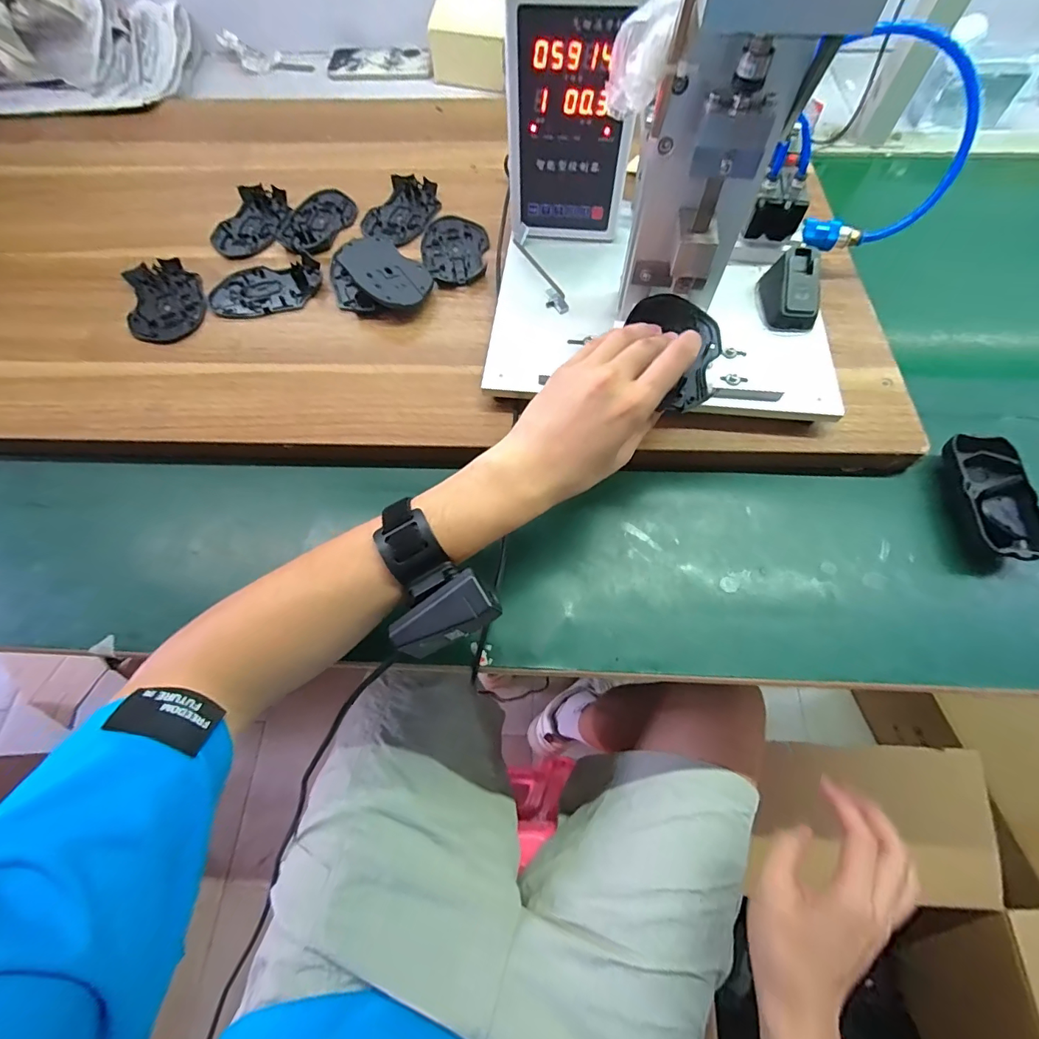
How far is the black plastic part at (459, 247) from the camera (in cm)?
51.0
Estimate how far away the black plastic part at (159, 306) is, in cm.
48.2
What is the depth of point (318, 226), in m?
0.525
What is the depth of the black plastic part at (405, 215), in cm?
53.8
